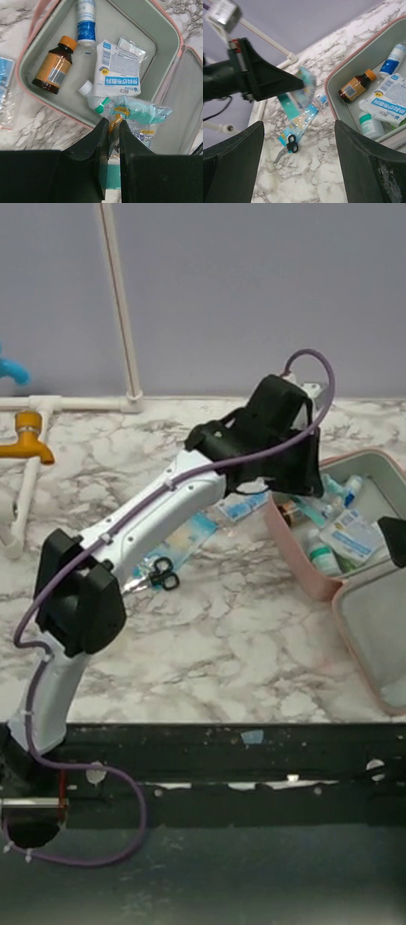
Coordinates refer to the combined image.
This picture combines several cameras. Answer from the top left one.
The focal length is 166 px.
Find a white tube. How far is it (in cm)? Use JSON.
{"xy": [85, 21], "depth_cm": 29.4}
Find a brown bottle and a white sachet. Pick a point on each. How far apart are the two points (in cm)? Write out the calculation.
Brown bottle: at (54, 67), depth ≈ 26.7 cm
White sachet: at (117, 70), depth ≈ 31.8 cm
Difference across the image ≈ 10.1 cm
Depth difference = 31.8 − 26.7 = 5.1 cm
Straight-line distance = √(difference across the image² + depth difference²) = √(10.1² + 5.1²) = 11.3 cm
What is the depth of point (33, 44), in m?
0.228
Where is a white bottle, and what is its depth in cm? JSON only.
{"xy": [93, 99], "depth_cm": 30.4}
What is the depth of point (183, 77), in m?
0.357
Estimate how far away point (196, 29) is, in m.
0.454
